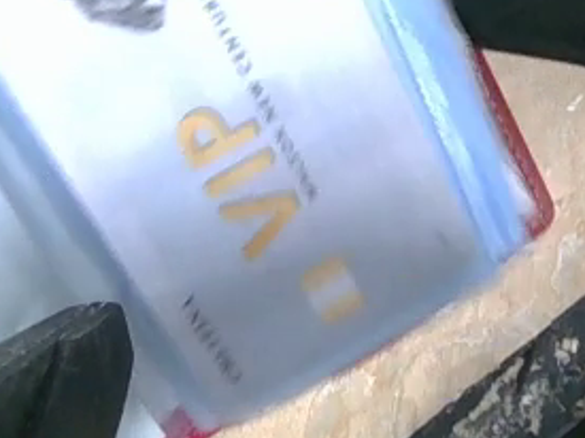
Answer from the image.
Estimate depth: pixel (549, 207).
It's roughly 7.7 inches from the lens.
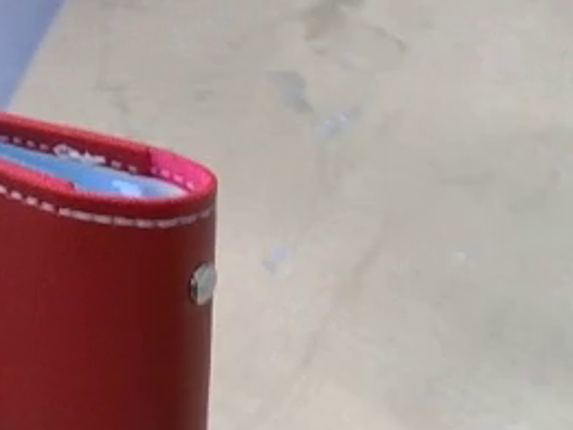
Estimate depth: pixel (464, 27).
It's roughly 17.1 inches from the lens.
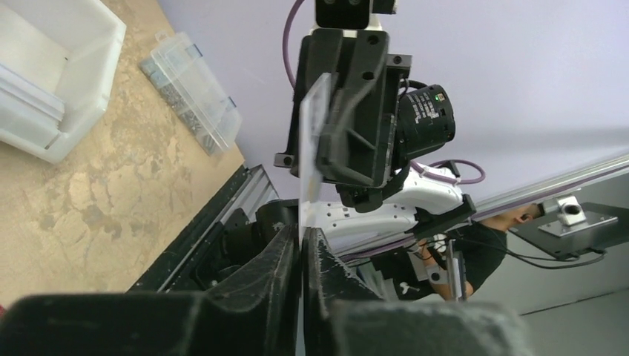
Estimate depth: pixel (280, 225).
It's roughly 18.4 inches from the lens.
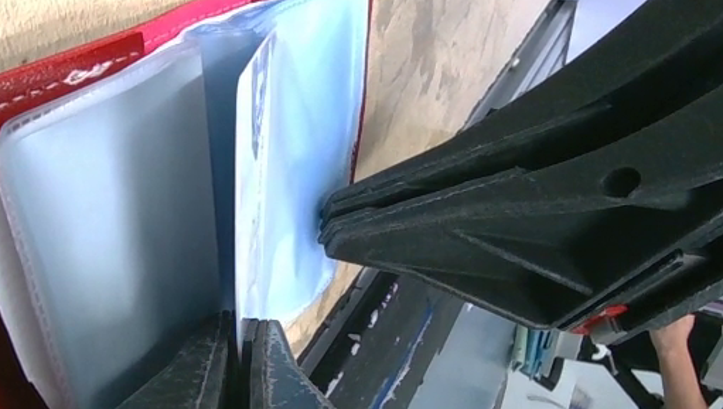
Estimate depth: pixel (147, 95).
It's roughly 4.1 inches from the lens.
